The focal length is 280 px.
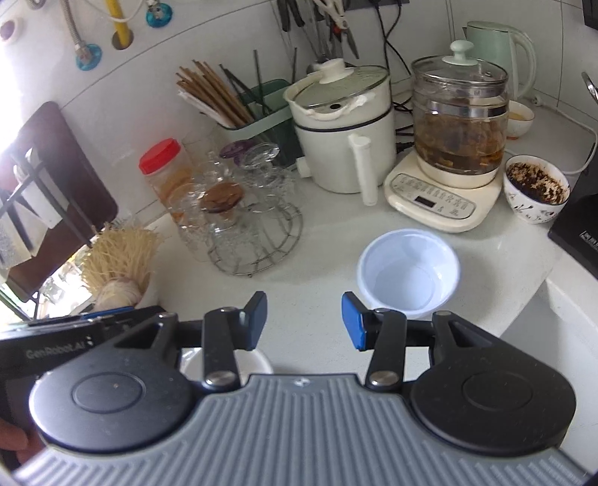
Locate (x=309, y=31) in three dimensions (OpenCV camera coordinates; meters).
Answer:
(0.020, -0.421, 0.438)

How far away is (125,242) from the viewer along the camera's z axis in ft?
1.27

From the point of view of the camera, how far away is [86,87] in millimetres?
350

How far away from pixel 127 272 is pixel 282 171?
11.40 inches

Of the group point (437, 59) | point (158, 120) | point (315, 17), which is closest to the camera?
point (437, 59)

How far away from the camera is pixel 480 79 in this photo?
243 mm

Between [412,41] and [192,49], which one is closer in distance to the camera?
[192,49]

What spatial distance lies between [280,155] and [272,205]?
6.90 inches

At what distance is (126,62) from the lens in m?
0.36

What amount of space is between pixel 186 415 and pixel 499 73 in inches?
17.11

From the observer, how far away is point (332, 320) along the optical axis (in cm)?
33.0

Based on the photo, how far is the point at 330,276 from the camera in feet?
1.22

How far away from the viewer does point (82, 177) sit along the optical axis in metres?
0.40

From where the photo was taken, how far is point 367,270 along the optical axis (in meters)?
0.32

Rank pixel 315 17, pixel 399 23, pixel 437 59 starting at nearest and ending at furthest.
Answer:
pixel 437 59 < pixel 315 17 < pixel 399 23

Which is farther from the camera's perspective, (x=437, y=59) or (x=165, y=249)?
(x=165, y=249)

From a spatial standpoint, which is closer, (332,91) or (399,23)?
(332,91)

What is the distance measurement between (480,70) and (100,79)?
24.74 inches

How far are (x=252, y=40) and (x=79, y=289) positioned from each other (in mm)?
667

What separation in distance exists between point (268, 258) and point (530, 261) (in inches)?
15.35

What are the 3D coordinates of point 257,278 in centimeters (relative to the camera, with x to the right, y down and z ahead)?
(-6.1, 5.3, 40.4)

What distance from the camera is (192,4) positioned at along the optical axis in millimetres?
350

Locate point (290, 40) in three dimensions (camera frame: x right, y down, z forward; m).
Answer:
(-0.021, -0.431, 0.479)
